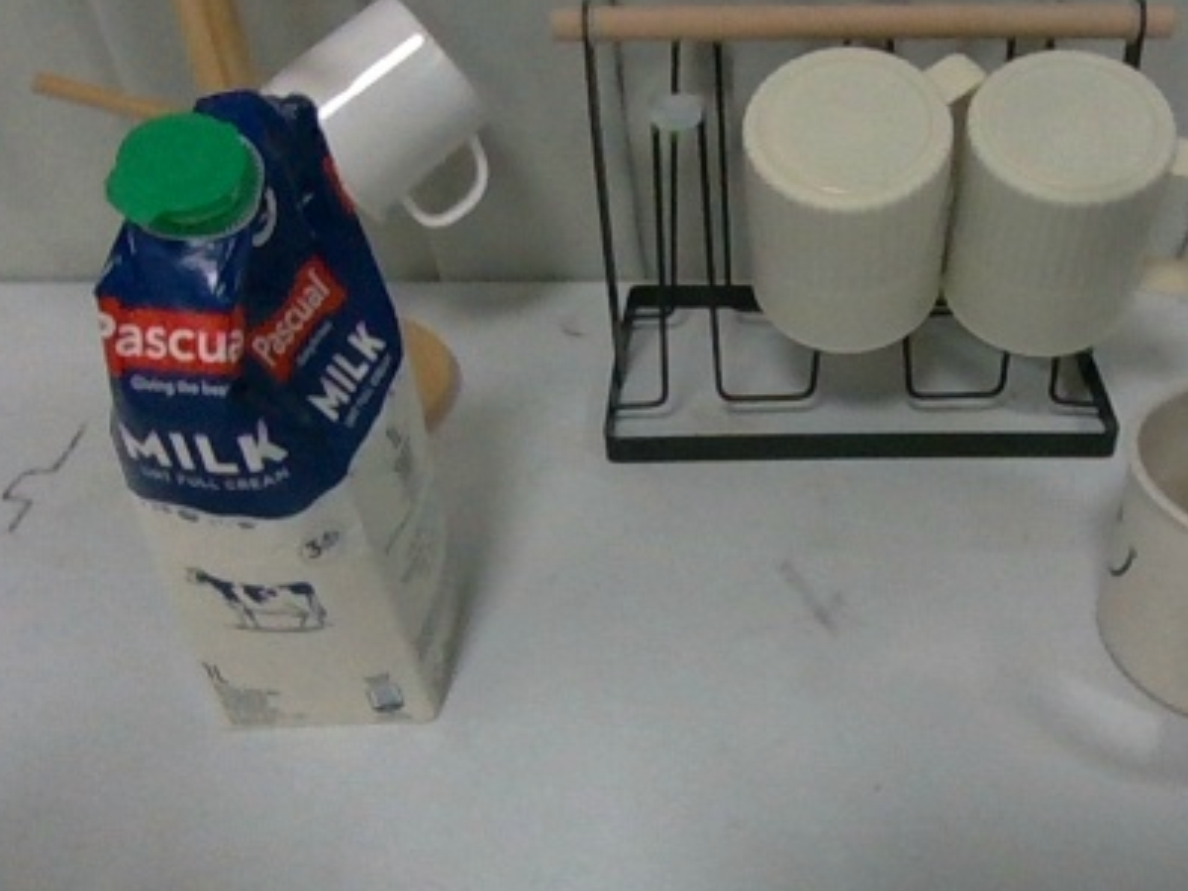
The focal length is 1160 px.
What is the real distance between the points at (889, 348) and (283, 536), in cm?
25.8
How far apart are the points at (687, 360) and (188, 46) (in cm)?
24.2
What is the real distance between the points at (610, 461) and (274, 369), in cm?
20.2
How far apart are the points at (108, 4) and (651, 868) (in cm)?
43.3
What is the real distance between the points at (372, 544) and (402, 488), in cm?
2.5
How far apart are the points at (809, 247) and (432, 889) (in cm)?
24.7
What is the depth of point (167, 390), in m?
0.294
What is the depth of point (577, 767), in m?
0.385
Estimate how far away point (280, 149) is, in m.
0.316
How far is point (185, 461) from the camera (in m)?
0.307
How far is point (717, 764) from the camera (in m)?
0.385
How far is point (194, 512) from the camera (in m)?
0.317
